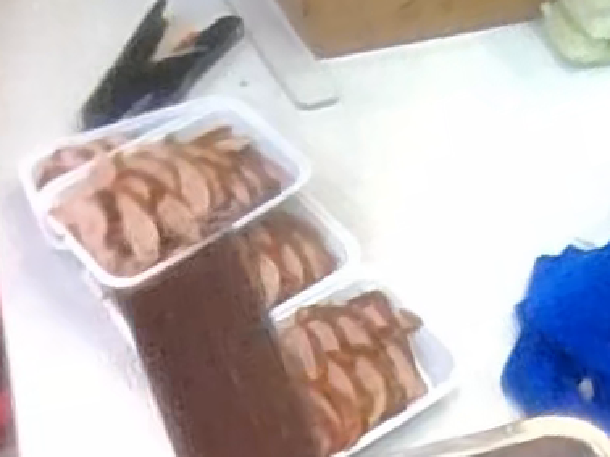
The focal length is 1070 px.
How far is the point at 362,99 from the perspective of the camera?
88.7 cm

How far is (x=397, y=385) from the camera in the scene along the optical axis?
2.180 feet

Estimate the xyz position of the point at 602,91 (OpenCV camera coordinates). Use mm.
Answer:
(252, -116, 884)

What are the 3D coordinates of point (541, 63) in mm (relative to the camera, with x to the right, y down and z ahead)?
(206, -143, 912)

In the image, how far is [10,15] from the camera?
1.035 metres

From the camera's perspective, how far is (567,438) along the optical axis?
0.593 m

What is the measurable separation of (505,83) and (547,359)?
0.315 metres

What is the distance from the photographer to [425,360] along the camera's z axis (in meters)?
0.681

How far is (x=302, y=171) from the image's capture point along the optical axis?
73.9 cm

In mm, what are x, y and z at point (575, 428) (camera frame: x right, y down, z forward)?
(151, 112, 595)

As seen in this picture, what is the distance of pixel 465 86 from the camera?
89.9 cm

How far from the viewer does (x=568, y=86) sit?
2.931 feet

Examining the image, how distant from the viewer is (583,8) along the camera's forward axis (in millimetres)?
850

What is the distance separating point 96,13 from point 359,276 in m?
0.431

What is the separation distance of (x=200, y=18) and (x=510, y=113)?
28.8 cm
